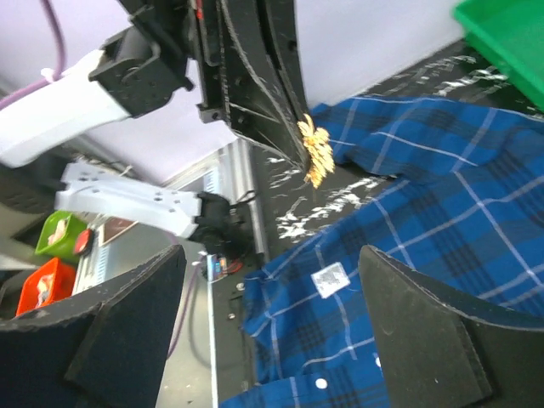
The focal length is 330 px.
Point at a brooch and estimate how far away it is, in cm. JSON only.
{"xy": [315, 153], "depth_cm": 20.5}
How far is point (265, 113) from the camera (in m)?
0.231
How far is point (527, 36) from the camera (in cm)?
56.3
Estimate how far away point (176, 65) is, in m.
0.306
